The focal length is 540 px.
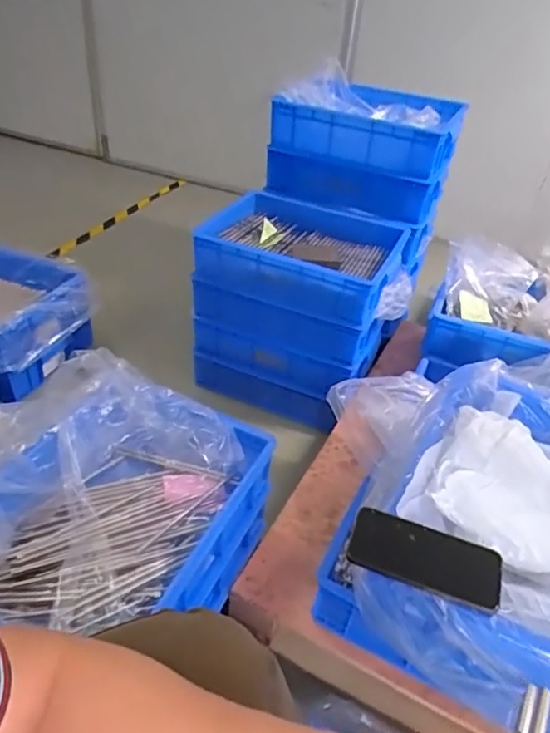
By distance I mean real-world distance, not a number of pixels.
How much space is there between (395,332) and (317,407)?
0.329 metres

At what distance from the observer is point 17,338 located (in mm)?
1190

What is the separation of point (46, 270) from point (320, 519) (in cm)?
93.8

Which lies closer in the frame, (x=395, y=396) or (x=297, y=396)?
(x=395, y=396)

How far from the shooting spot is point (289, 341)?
1.190 m

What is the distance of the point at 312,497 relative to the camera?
39.06 inches

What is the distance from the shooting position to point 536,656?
1.758 feet

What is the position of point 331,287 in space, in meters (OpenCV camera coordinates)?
(0.111, -0.153, 1.048)

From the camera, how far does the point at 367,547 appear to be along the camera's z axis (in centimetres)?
59.5

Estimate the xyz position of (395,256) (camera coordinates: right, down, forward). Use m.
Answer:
(0.241, -0.221, 1.082)

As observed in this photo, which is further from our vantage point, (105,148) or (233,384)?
(105,148)

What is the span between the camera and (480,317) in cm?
115.5

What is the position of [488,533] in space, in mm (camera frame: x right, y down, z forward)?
(249, 195, 629)

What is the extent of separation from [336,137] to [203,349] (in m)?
0.561

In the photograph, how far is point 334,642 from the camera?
31.37 inches

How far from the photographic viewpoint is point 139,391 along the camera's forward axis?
84.3 cm

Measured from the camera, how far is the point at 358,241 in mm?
1236

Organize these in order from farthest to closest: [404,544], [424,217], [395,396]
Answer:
[424,217]
[395,396]
[404,544]

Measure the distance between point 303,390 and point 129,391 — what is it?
0.503 m

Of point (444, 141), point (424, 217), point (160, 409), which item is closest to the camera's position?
point (160, 409)

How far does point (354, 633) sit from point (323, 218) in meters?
0.857

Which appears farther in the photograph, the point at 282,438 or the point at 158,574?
the point at 282,438

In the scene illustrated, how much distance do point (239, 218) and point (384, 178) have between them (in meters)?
0.334
